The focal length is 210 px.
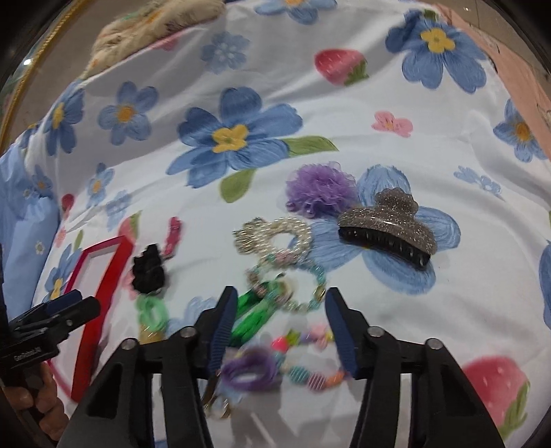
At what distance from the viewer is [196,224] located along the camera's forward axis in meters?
0.27

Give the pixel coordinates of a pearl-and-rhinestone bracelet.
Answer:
[272,234]

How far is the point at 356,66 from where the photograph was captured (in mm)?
313

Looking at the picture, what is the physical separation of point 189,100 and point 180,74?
0.07m

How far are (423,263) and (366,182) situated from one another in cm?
12.8

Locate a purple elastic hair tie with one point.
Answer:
[250,372]

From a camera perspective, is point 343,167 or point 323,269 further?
point 343,167

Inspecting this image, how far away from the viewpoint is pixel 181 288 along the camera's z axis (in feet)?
0.70

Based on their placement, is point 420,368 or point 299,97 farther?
point 299,97

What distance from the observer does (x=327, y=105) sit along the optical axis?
0.36 meters

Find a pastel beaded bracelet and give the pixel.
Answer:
[296,286]

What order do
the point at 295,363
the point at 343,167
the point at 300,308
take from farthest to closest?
the point at 343,167 > the point at 300,308 > the point at 295,363

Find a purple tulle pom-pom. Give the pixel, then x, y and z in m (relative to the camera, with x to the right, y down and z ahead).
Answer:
(320, 188), at (0.044, -0.051, 0.220)

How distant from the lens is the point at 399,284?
0.15 metres

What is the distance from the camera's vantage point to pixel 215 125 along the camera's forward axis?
40.2 cm

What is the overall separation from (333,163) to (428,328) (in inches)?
7.91

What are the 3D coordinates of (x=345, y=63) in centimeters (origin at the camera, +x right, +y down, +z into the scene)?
(13.6, -35.6, 31.5)

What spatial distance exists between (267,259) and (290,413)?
0.466 feet

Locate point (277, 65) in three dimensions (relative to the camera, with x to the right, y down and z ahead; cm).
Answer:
(-0.5, -36.1, 34.4)

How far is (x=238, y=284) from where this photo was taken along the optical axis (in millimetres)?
198

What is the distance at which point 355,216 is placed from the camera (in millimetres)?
182
